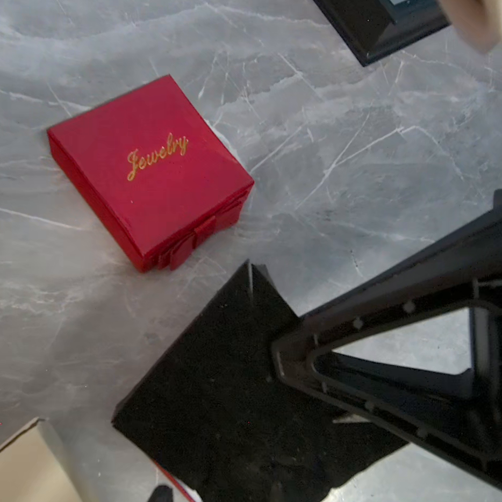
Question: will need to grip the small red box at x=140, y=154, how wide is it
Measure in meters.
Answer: 0.085 m

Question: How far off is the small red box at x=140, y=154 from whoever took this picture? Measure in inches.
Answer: 8.1 in

